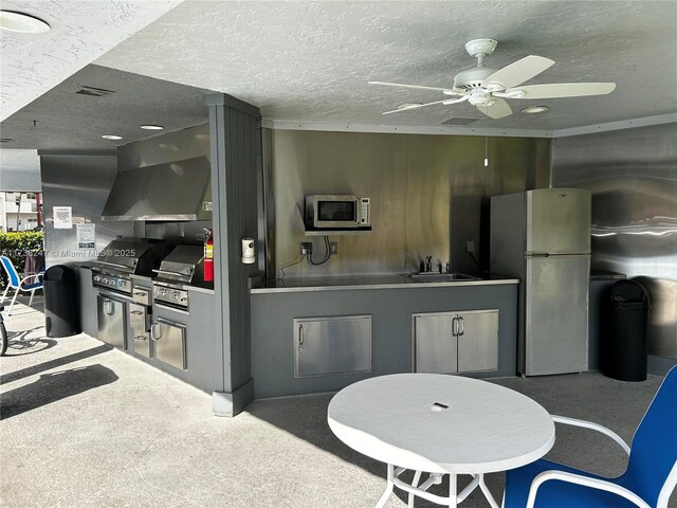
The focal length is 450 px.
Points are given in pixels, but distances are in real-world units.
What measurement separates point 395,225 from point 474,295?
1199mm

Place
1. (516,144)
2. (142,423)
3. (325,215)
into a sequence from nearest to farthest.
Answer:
(142,423) → (325,215) → (516,144)

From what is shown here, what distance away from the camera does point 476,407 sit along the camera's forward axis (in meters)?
1.91

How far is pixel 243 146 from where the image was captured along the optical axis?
145 inches

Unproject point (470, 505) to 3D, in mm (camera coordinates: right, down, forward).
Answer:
(689, 1314, 2367)

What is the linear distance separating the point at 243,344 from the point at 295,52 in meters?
2.25

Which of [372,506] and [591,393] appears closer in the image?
[372,506]

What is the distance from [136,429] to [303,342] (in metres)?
1.39

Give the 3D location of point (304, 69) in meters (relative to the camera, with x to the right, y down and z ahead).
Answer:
(-0.22, -1.19, 2.91)

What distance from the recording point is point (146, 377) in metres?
4.33

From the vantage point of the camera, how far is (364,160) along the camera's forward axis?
4.84 meters

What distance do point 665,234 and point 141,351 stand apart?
5.35 metres

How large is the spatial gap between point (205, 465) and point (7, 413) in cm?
194

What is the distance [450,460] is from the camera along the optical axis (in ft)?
4.88

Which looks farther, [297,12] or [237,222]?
[237,222]

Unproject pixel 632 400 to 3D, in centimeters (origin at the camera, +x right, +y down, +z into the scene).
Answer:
(244, 122, 377)

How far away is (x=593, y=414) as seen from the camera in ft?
11.4

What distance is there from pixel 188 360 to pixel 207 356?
0.34m

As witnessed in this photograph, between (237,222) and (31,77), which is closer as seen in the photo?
(31,77)

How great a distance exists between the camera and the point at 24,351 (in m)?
5.16

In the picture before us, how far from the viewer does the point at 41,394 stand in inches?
155

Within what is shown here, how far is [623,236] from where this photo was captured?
4.70m

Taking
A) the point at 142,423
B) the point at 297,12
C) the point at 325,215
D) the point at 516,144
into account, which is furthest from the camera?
the point at 516,144
